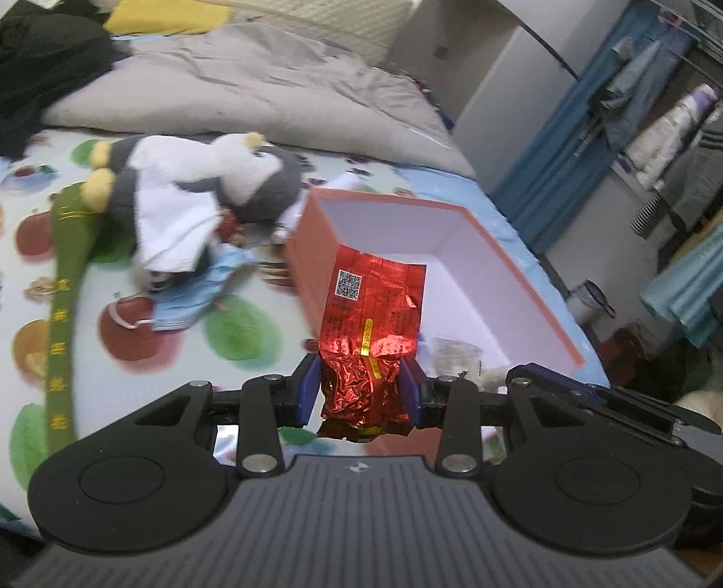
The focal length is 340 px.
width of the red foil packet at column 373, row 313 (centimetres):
4.7
